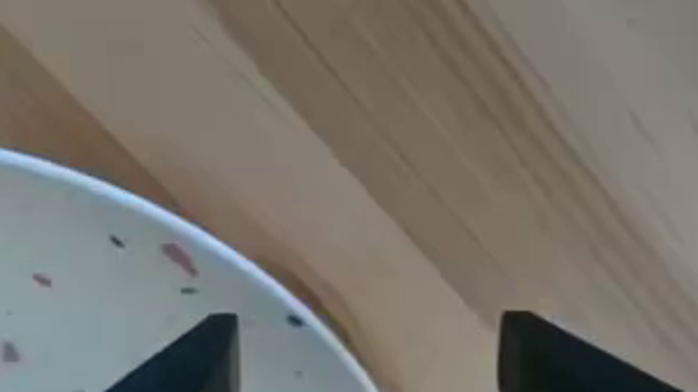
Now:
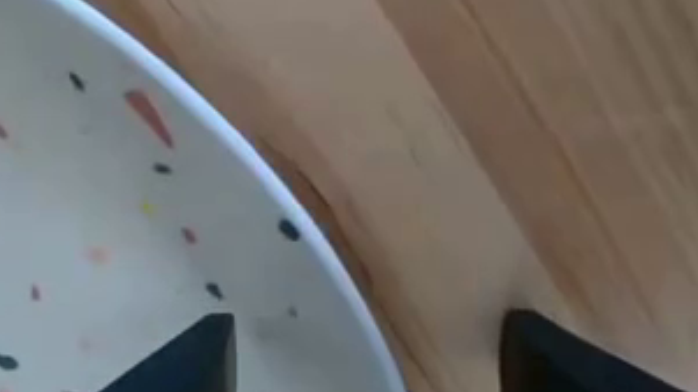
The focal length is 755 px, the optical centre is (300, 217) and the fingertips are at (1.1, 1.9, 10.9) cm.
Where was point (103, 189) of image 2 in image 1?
[136, 310]
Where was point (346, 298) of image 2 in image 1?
[339, 356]
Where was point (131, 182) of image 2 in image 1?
[161, 303]
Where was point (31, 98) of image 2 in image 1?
[73, 255]
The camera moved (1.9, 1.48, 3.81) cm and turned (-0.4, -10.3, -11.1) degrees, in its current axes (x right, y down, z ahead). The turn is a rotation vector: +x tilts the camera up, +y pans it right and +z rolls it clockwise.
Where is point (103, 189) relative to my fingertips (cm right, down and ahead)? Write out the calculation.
In image 1: (136, 310)
Lens distortion: small
With the camera's turn undone = (136, 310) rotated by (0.4, 10.3, 11.1) degrees = (260, 283)
Shift in x = 260 - 103 = 157 px
Pixels from centre = 260 - 300 = -40 px
Depth = (focal length · move right - pixels from centre · move ahead) / shift = (755 · 1.9 - (-40) · 3.81) / 157 = (1434.5 - (-152.4)) / 157 = 1586.9 / 157 = 10.1 cm
Right of the camera = (x - centre x) · depth / focal length = (103 - 300) · 10.1 / 755 = -2.6 cm
Down from the camera = (y - centre y) · depth / focal length = (189 - 217) · 10.1 / 755 = -0.4 cm
From the fingertips = (right, down, depth) - fingertips = (-2.6, -0.4, 10.1) - (1.1, 1.9, 10.9) = (-3.7, -2.3, -0.8) cm
Between the fingers? no
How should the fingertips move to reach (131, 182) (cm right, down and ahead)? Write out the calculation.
In image 1: (161, 303)
Lens distortion: small
With the camera's turn undone = (161, 303) rotated by (0.4, 10.3, 11.1) degrees = (284, 281)
Shift in x = 284 - 131 = 153 px
Pixels from centre = 284 - 300 = -16 px
Depth = (focal length · move right - pixels from centre · move ahead) / shift = (755 · 1.9 - (-16) · 3.81) / 153 = (1434.5 - (-60.96)) / 153 = 1495.46 / 153 = 9.8 cm
Right of the camera = (x - centre x) · depth / focal length = (131 - 300) · 9.8 / 755 = -2.2 cm
Down from the camera = (y - centre y) · depth / focal length = (182 - 217) · 9.8 / 755 = -0.5 cm
From the fingertips = (right, down, depth) - fingertips = (-2.2, -0.5, 9.8) - (1.1, 1.9, 10.9) = (-3.3, -2.4, -1.1) cm
Between the fingers? no
